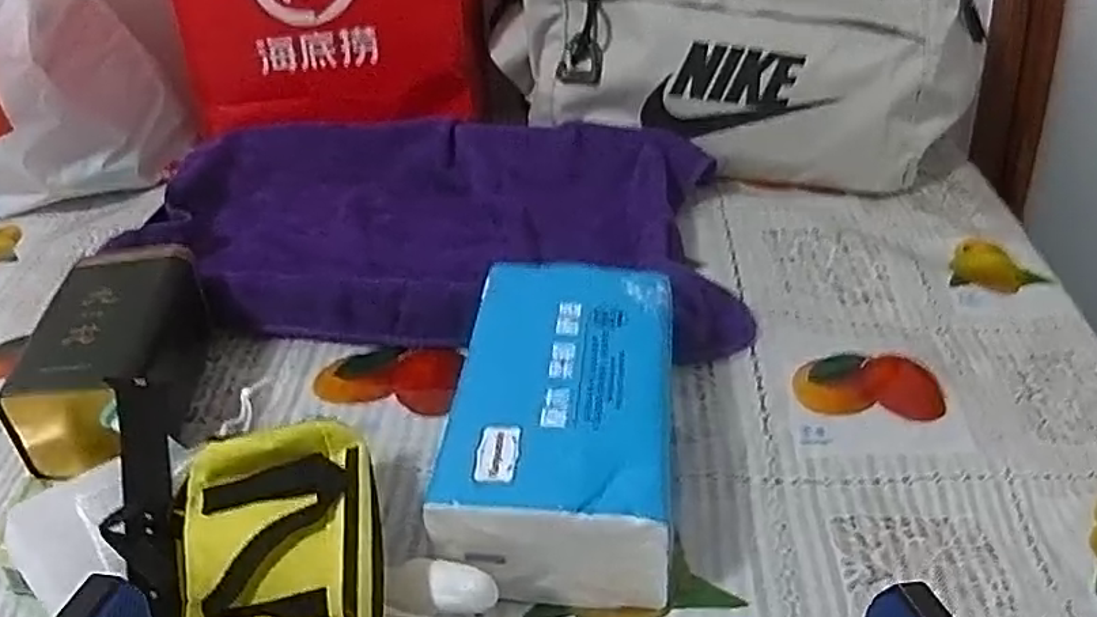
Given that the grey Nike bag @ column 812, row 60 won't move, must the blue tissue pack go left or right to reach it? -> right
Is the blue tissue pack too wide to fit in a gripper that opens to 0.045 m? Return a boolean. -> true
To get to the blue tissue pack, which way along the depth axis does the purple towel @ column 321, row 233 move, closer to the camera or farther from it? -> closer
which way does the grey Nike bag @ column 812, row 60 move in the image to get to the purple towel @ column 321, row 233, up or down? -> down
